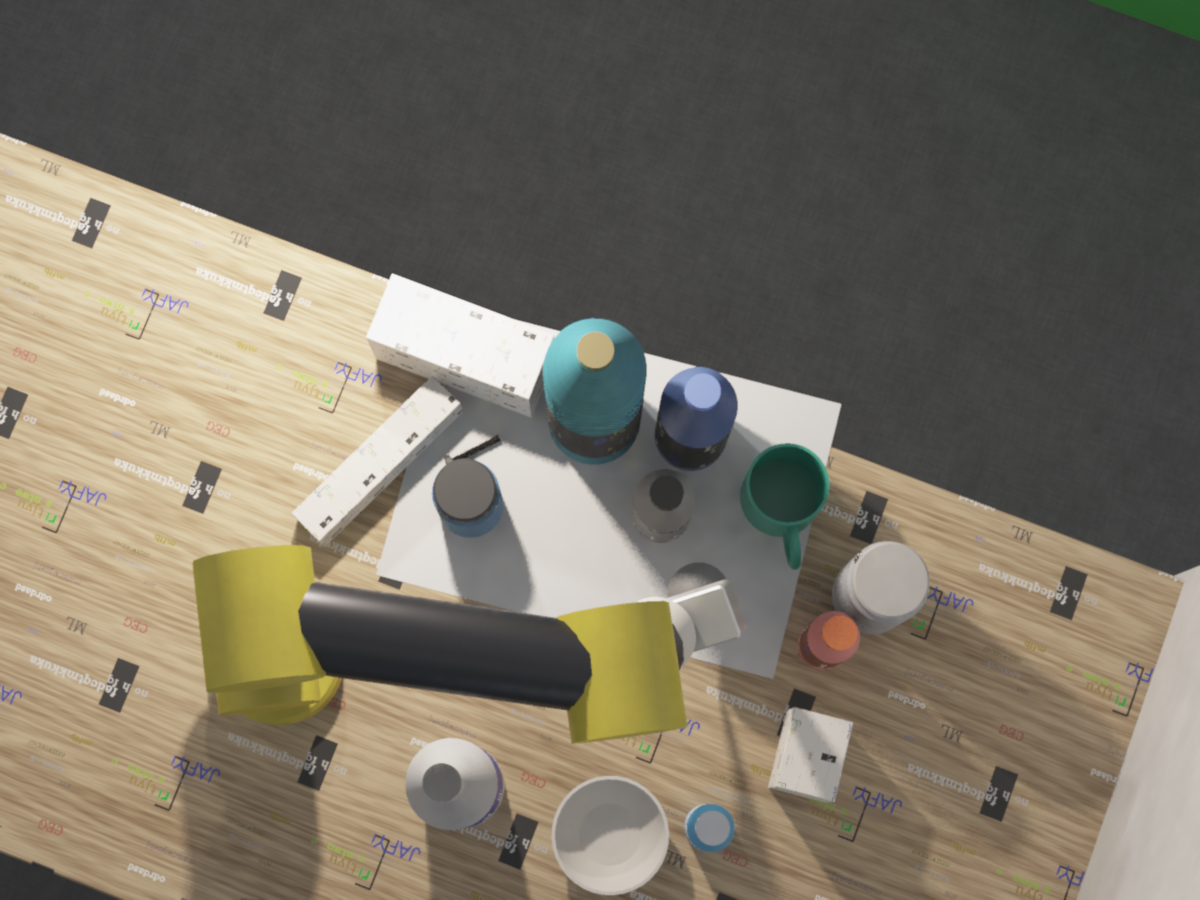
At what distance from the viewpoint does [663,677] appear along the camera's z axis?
63.62 inches

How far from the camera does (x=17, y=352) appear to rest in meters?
2.037

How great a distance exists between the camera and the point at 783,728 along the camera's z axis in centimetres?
196.8

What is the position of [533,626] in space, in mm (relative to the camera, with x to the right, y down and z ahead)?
(-50, 134, 1616)

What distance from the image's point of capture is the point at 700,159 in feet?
9.819

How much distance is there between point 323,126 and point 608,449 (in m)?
1.211

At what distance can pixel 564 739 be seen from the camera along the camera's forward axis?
1979mm

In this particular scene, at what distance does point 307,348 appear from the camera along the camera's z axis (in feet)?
6.689

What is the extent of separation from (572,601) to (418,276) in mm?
1060

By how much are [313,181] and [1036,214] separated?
1.011m

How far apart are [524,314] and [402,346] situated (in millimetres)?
1018

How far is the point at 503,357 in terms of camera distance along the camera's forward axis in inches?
76.47

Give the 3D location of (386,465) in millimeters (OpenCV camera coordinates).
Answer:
(-198, 14, 1976)

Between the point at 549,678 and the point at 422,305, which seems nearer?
the point at 549,678

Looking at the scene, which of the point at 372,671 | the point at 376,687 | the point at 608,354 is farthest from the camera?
the point at 376,687

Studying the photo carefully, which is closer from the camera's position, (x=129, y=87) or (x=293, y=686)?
(x=293, y=686)

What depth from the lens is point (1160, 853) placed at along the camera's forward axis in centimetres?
173.8
